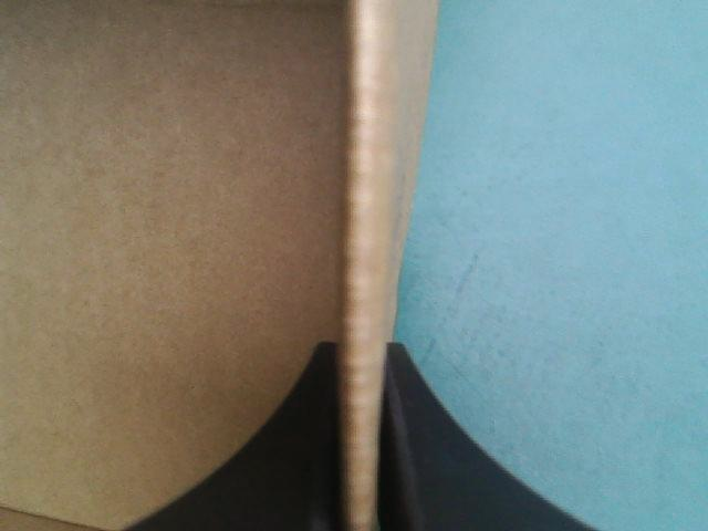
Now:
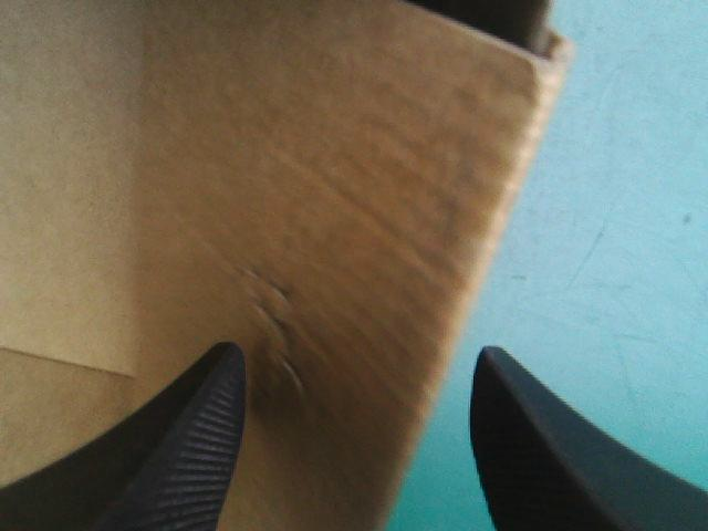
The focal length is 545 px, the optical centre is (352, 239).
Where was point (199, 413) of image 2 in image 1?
on the gripper
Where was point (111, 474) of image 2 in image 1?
on the gripper
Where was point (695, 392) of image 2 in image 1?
out of view
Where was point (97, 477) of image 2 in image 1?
on the gripper
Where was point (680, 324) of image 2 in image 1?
out of view
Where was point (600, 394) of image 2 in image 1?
out of view
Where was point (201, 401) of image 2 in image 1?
on the gripper
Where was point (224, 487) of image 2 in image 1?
on the gripper
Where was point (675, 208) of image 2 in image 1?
out of view
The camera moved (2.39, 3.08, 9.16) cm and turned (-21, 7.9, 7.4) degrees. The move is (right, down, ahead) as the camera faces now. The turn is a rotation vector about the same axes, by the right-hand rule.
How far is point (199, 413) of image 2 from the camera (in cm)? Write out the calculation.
Match in image 1: it moves with the camera, so can't triangulate
Depth by eye ≈ 9.0 cm
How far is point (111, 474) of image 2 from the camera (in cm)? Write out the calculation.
Match in image 1: it moves with the camera, so can't triangulate
Depth by eye ≈ 7.0 cm
